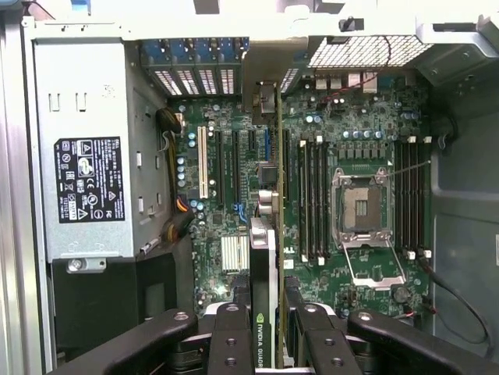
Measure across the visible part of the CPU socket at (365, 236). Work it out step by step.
True span ≈ 13.5 cm
Edges: (356, 176), (373, 287)
Span in pixels = √((373 - 356)² + (287 - 176)²) = 112 px
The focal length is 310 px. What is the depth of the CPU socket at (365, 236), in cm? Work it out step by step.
Depth = focal length · true span / span in pixels = 310 · 13.5 / 112 = 37.4 cm
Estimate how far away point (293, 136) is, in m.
0.384
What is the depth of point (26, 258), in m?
0.403
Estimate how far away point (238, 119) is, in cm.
38.2
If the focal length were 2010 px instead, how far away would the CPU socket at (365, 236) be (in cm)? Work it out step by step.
Depth = focal length · true span / span in pixels = 2010 · 13.5 / 112 = 242.3 cm
